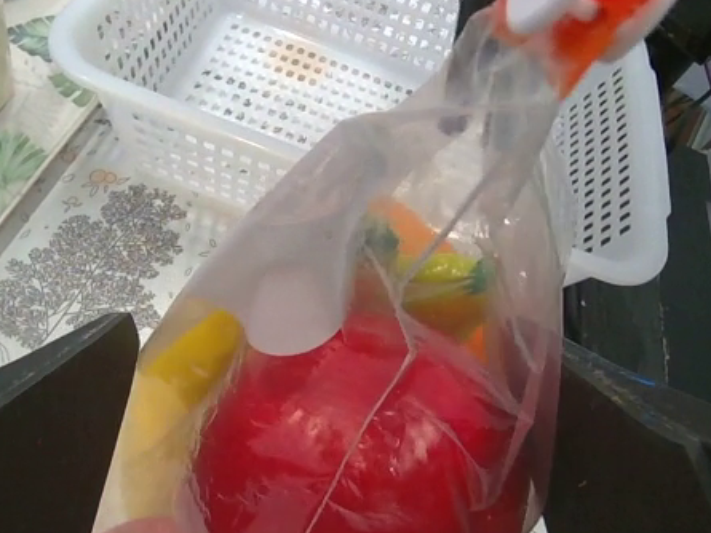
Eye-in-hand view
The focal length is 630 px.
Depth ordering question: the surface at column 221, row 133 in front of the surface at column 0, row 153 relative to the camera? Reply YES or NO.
YES
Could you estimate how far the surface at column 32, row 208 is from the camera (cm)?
36.5 centimetres
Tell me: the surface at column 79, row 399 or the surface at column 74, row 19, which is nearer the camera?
The surface at column 79, row 399
